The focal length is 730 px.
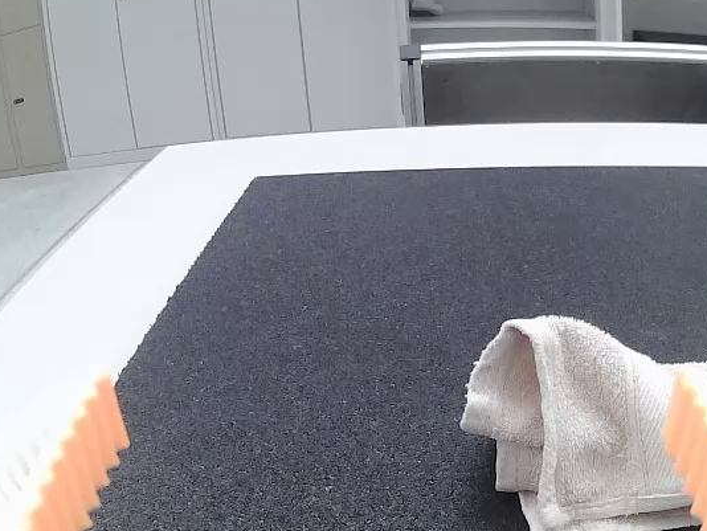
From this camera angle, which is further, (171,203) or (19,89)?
(19,89)

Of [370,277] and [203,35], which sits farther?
[203,35]

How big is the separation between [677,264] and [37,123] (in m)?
4.175

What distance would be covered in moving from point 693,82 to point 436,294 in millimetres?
1080

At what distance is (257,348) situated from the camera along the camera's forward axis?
0.541m

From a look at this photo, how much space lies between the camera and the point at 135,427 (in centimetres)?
46.1

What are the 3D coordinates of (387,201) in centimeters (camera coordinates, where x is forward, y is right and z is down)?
(79.1, 3.6, -6.9)

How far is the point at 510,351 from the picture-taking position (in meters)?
0.351

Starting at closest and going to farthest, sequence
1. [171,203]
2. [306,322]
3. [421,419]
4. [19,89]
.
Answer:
1. [421,419]
2. [306,322]
3. [171,203]
4. [19,89]

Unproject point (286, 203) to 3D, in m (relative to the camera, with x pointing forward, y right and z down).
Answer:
(0.820, -0.076, -0.070)

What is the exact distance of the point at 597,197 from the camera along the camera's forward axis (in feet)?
2.467

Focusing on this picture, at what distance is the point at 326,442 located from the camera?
0.433 metres

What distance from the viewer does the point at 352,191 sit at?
837mm

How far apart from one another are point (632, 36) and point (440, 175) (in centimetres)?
349.4

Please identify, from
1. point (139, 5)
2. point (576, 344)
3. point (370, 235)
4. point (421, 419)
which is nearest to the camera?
point (576, 344)

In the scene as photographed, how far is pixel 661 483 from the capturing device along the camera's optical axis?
0.334 meters

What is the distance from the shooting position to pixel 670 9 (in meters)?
3.695

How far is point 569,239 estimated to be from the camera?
66.3 centimetres

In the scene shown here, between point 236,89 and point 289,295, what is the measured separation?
10.891 ft

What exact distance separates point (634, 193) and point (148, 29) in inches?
135.34

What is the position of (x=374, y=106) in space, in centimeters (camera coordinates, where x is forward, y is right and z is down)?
(368.5, 10.0, -81.6)

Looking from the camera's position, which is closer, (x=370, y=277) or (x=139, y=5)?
(x=370, y=277)

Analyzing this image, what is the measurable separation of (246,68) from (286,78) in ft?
0.735
